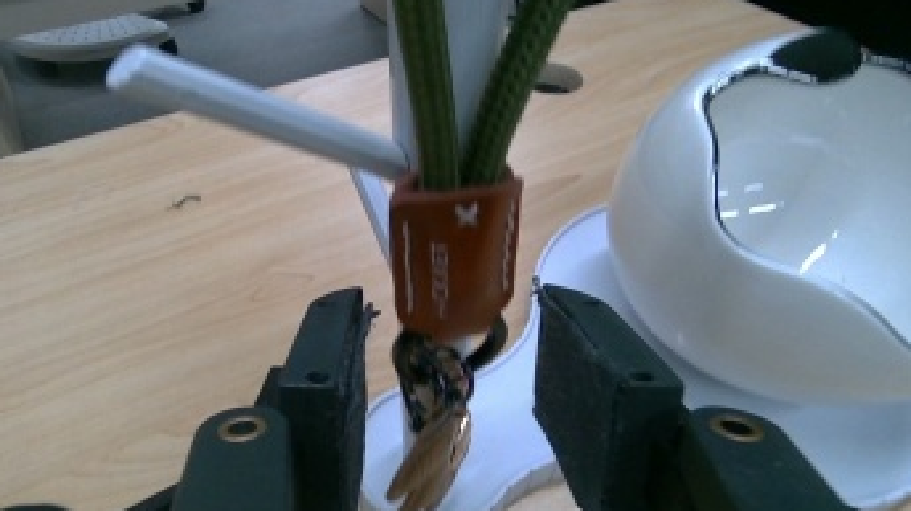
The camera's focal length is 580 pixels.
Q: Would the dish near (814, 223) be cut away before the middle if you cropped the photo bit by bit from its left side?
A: no
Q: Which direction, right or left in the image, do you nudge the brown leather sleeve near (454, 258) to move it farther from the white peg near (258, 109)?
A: right
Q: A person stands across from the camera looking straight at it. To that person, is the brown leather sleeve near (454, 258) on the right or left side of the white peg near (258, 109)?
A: left
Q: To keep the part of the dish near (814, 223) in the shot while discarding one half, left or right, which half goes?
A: left
